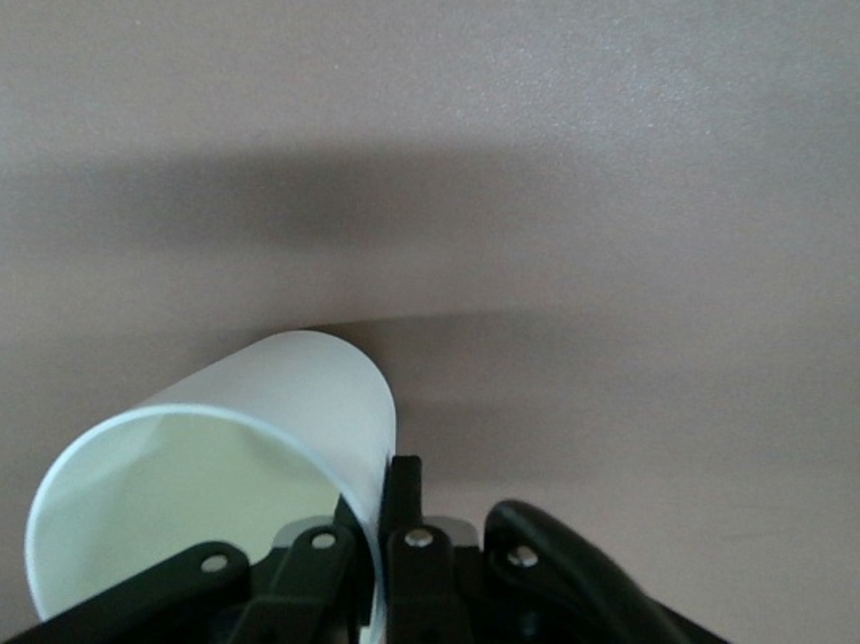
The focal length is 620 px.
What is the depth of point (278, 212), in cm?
19.1
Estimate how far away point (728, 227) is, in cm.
18.3
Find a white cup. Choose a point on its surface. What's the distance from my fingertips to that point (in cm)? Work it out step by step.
Where the fingertips would meet: at (383, 487), depth ~ 16.4 cm
White cup: at (251, 447), depth ~ 20.4 cm
Ahead = object depth - fingertip depth = 20.4 - 16.4 = 4.0 cm
Right of the fingertips ~ -4.6 cm
Down from the fingertips ~ 0.2 cm
Straight-line distance = sqrt(ahead**2 + right**2 + down**2) = sqrt(4.0**2 + (-4.6)**2 + 0.2**2) = 6.1 cm
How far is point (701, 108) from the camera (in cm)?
17.7
